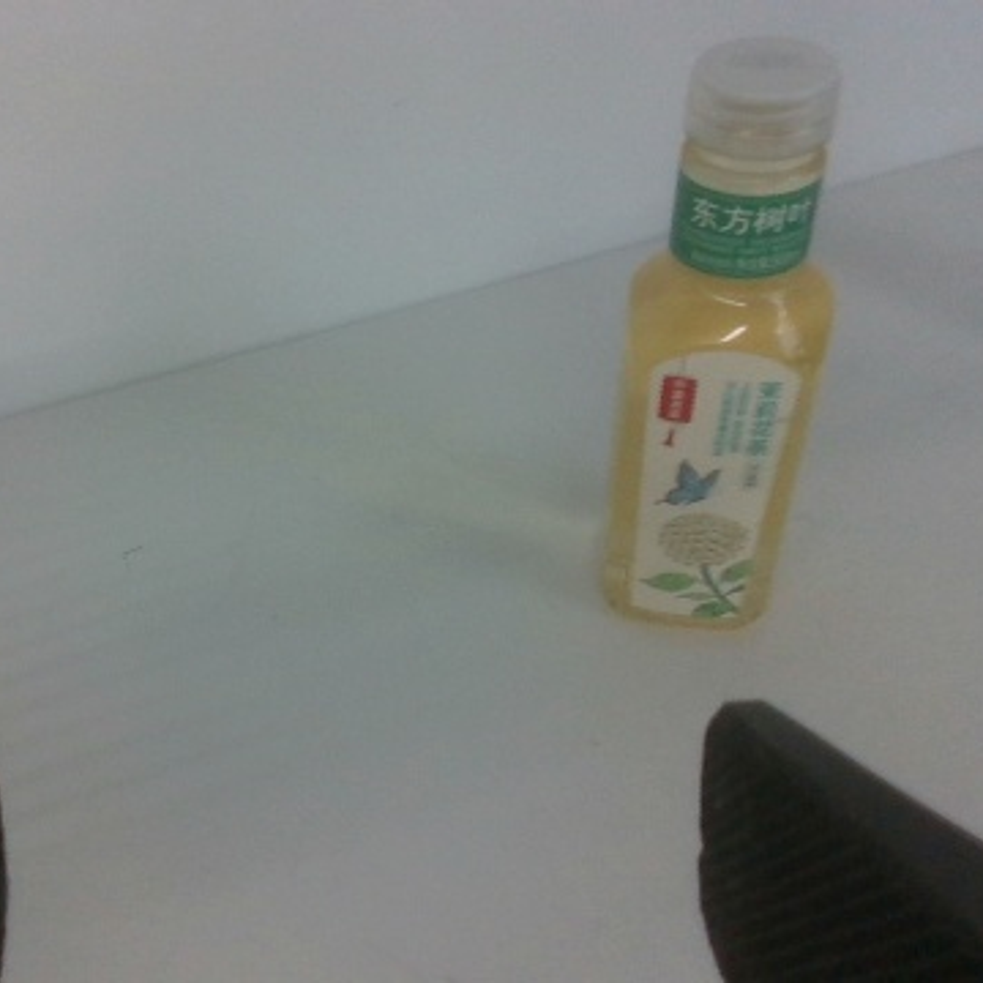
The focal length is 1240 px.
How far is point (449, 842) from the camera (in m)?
0.401
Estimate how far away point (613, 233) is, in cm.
66.0
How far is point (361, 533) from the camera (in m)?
0.513
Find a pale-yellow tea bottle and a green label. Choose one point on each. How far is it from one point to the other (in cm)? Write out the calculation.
Pale-yellow tea bottle: pixel (730, 296), depth ~ 36.8 cm
Green label: pixel (741, 236), depth ~ 35.7 cm
Offset in the image plane ~ 1.5 cm
Depth offset = 36.8 - 35.7 = 1.1 cm
Straight-line distance = sqrt(offset in the image plane**2 + depth offset**2) = sqrt(1.5**2 + 1.1**2) = 1.9 cm
